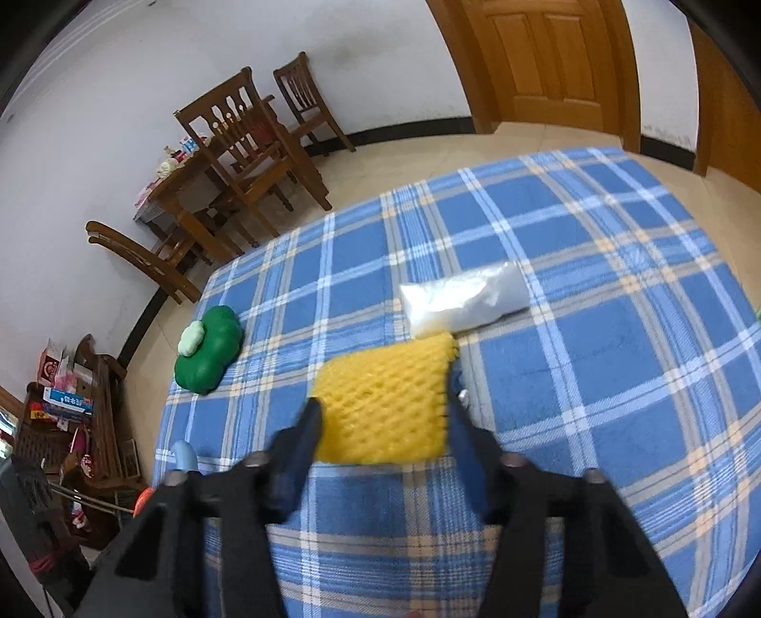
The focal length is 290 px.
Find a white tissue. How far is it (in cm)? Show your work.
Location: (471, 299)
Edge pixels: (459, 273), (472, 328)
Size in pixels = sqrt((472 - 459)^2 + (328 - 273)^2) = 57 px
Physical size: about 3.1 cm
Depth = focal length * physical size / size in pixels = 290 * 3.1 / 57 = 15.8 cm
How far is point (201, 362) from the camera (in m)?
0.227
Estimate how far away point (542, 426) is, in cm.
12.1
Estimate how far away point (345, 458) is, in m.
0.121
